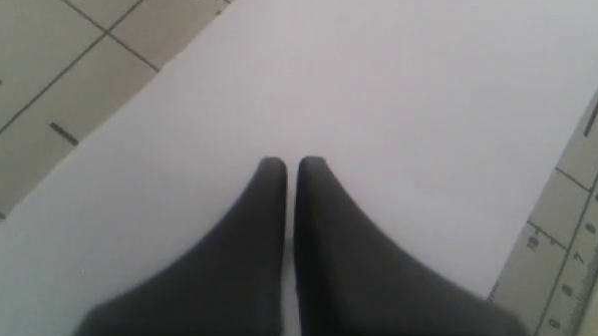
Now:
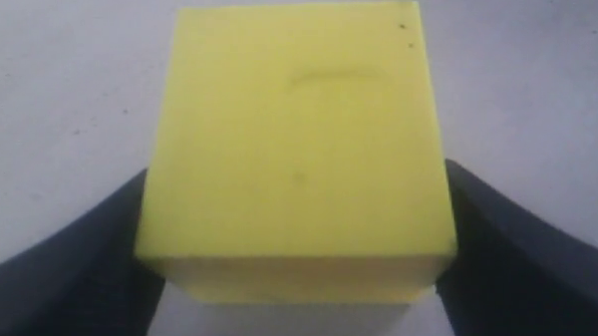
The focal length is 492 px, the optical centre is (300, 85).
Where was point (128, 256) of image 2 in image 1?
on the gripper
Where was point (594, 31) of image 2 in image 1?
out of view
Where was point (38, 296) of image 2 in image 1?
on the gripper
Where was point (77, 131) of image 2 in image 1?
out of view
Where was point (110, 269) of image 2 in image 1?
on the gripper
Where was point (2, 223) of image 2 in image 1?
out of view
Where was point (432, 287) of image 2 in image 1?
on the gripper
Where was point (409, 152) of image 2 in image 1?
out of view
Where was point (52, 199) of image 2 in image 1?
out of view
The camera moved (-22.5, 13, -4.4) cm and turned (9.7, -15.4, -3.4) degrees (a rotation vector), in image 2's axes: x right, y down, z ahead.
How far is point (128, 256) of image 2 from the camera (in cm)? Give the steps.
Same point in image 1: it moves with the camera, so can't triangulate
Depth by eye ≈ 9.4 cm
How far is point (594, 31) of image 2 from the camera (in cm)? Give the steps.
Same point in image 1: out of view, so can't triangulate
Depth by eye ≈ 19.1 cm
